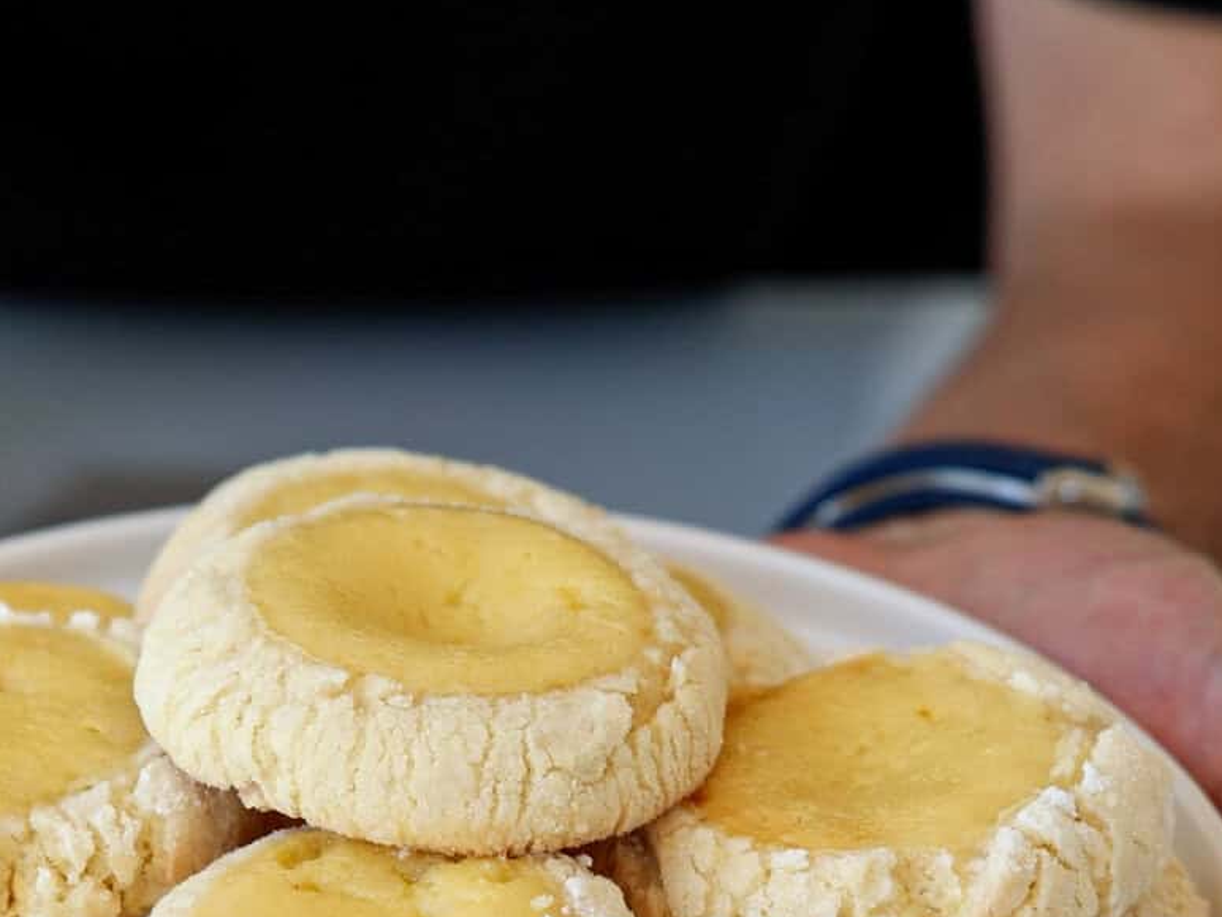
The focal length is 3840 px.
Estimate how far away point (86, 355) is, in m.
0.900
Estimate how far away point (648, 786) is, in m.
0.515
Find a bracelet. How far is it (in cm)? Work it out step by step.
Location: (967, 485)
Endpoints: (774, 526), (1134, 480)
Span in pixels = sqrt((1134 - 774)^2 + (526 - 480)^2) = 363 px
Real span ≈ 6.6 cm
Distance = focal length * real span / span in pixels = 3840 * 6.6 / 363 = 69.8 cm
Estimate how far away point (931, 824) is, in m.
0.521
